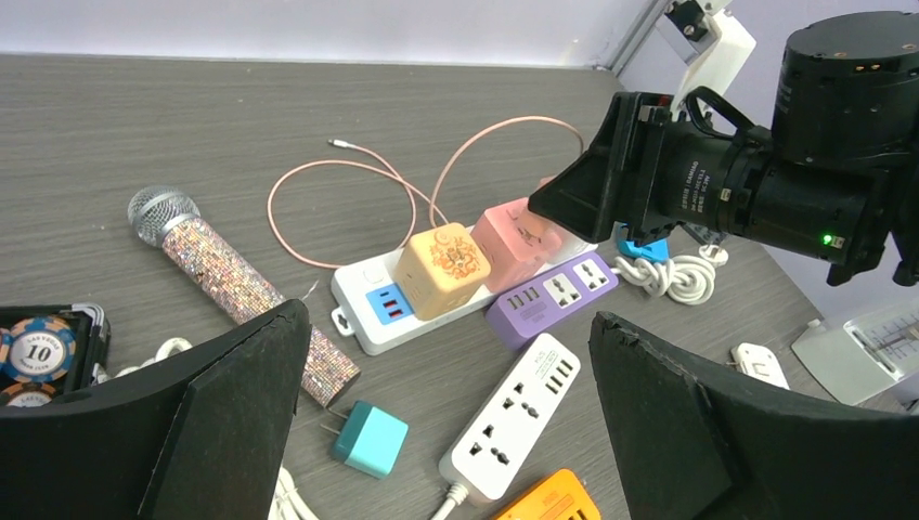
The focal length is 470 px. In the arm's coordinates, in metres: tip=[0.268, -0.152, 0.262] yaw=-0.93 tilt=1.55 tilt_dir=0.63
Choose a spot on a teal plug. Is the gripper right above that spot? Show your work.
Teal plug: pixel (372, 436)
Spot straight below the gripper: (340, 492)
Offset right in the picture ≈ 0.014 m
Offset up in the picture ≈ 0.033 m
Picture right, in the arm's axes = (cos(yaw), sin(yaw)) = (cos(-0.93), sin(-0.93)) = (0.598, -0.802)
Picture up, in the arm's axes = (-sin(yaw), cos(yaw)) = (0.802, 0.598)
Move = offset right * picture right + offset up * picture up = 0.014 * (0.598, -0.802) + 0.033 * (0.802, 0.598) = (0.035, 0.009) m
Goal = tip + move = (0.268, -0.152) + (0.035, 0.009) = (0.303, -0.143) m
Distance to move = sqrt(0.035^2 + 0.009^2) = 0.036 m
Lined up (within 0.02 m)? 0.036 >= 0.02, so no
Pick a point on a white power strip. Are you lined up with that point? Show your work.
White power strip: pixel (483, 459)
Spot straight below the gripper: (340, 492)
Offset right in the picture ≈ 0.099 m
Offset up in the picture ≈ 0.024 m
Picture right, in the arm's axes = (cos(yaw), sin(yaw)) = (cos(-0.93), sin(-0.93)) = (0.598, -0.802)
Picture up, in the arm's axes = (-sin(yaw), cos(yaw)) = (0.802, 0.598)
Move = offset right * picture right + offset up * picture up = 0.099 * (0.598, -0.802) + 0.024 * (0.802, 0.598) = (0.078, -0.065) m
Goal = tip + move = (0.268, -0.152) + (0.078, -0.065) = (0.346, -0.217) m
Distance to move = sqrt(0.078^2 + (-0.065)^2) = 0.102 m
Lined up (within 0.02 m)? 0.102 >= 0.02, so no
